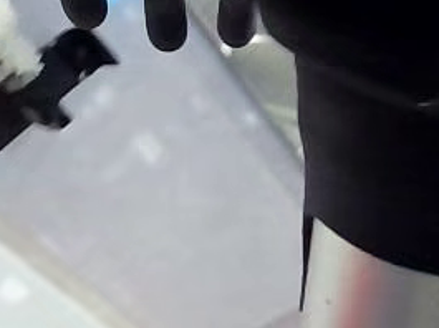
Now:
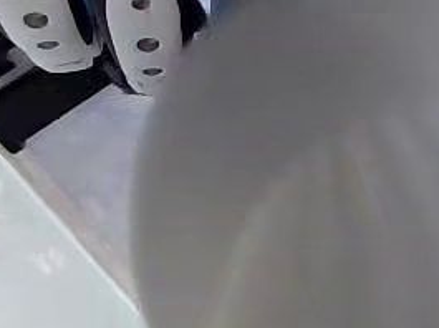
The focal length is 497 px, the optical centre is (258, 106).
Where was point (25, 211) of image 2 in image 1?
out of view
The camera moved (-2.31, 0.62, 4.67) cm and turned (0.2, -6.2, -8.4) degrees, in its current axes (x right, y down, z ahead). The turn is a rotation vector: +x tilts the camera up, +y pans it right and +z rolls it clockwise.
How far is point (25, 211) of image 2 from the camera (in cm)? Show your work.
Same point in image 1: out of view, so can't triangulate
Estimated depth ≈ 29.5 cm
